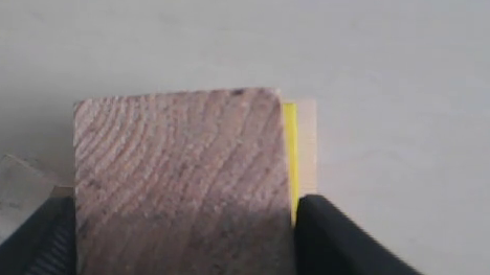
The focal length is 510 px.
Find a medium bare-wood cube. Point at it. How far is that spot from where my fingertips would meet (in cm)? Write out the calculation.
Where the fingertips would meet: pixel (185, 236), depth ≈ 12.0 cm
Medium bare-wood cube: pixel (184, 232), depth ≈ 9.8 cm
Ahead = object depth - fingertip depth = 9.8 - 12.0 = -2.2 cm
Right of the fingertips ≈ 0.0 cm
Down from the fingertips ≈ -0.7 cm
Total distance = √(ahead² + right² + down²) = √((-2.2)² + 0.0² + (-0.7)²) = 2.3 cm
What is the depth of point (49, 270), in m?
0.10
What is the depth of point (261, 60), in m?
0.32
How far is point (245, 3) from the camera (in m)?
0.33
